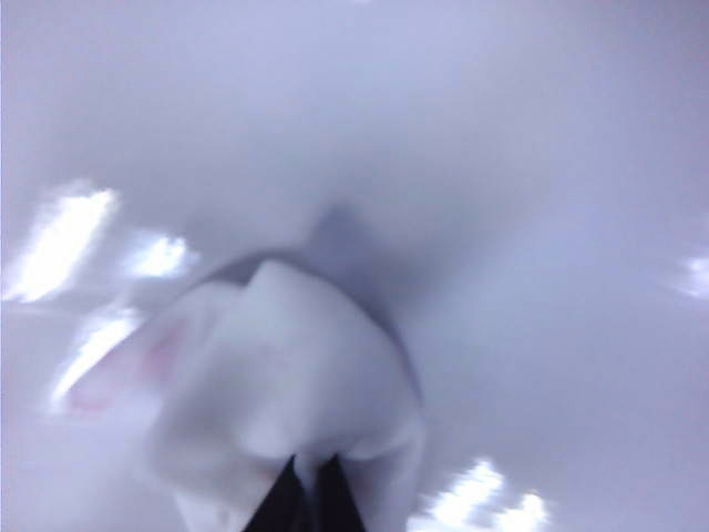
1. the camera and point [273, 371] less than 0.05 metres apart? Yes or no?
no
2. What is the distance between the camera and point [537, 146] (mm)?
approx. 78 millimetres
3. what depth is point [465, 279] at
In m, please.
approx. 0.088 metres
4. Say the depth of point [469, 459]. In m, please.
approx. 0.102 metres
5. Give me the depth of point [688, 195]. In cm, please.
approx. 8.0 centimetres
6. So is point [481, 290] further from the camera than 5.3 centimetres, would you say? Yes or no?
yes
